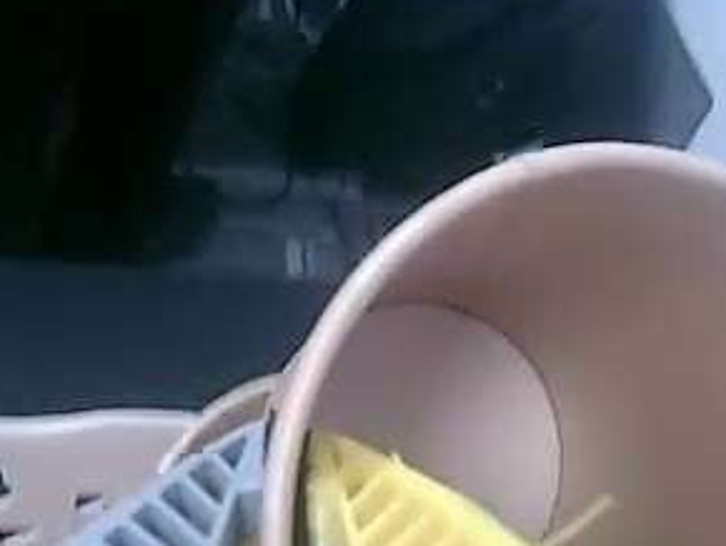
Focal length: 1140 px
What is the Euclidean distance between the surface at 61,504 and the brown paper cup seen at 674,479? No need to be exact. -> I'd say 6 in.
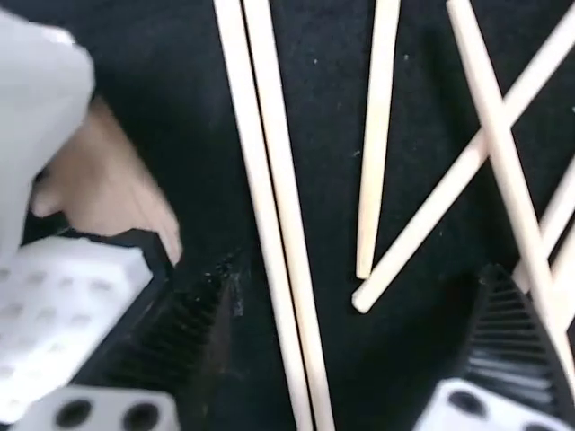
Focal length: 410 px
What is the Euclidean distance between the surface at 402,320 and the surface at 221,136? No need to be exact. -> I'd say 3 in.
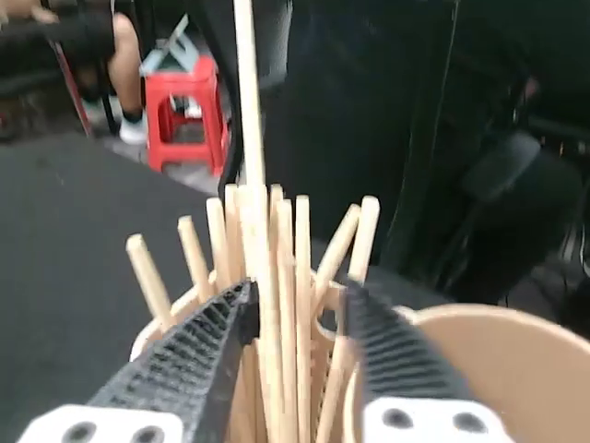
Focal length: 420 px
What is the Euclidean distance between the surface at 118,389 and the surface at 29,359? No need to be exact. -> I'd say 11 in.
